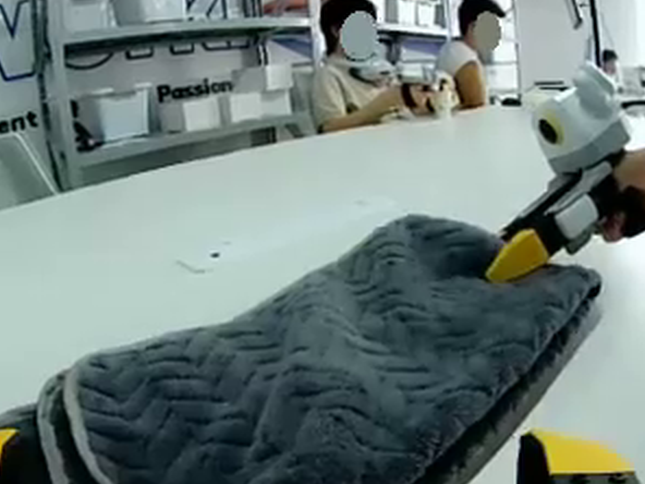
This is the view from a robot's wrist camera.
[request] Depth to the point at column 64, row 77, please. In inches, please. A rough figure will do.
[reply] 65 in
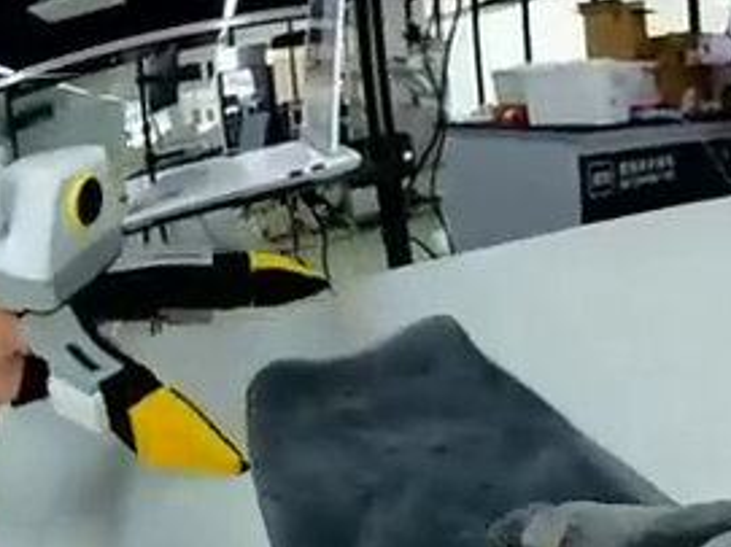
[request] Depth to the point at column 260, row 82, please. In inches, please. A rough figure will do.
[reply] 228 in
